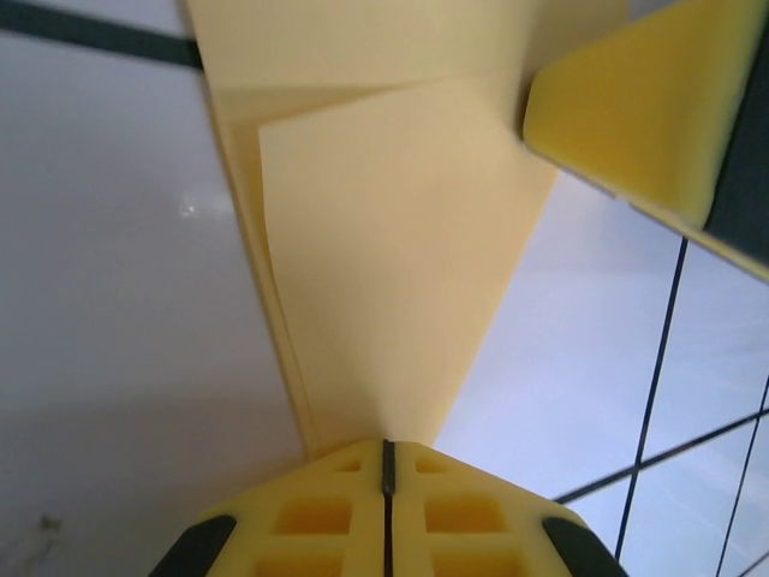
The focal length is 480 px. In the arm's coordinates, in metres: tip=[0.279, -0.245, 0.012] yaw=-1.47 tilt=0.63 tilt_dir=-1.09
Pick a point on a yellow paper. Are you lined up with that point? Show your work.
Yellow paper: pixel (380, 321)
Spot straight below the gripper: (378, 455)
Gap right in the picture ≈ 0.000 m
Gap up in the picture ≈ 0.028 m
Picture right, in the arm's axes = (cos(yaw), sin(yaw)) = (cos(-1.47), sin(-1.47)) = (0.101, -0.995)
Picture up, in the arm's axes = (-sin(yaw), cos(yaw)) = (0.995, 0.101)
Move = gap right * picture right + gap up * picture up = 0.000 * (0.101, -0.995) + 0.028 * (0.995, 0.101) = (0.028, 0.003) m
Goal = tip + move = (0.279, -0.245) + (0.028, 0.003) = (0.307, -0.242) m
Distance to move = sqrt(0.028^2 + 0.003^2) = 0.028 m
Lined up (within 0.02 m)? 0.028 >= 0.02, so no
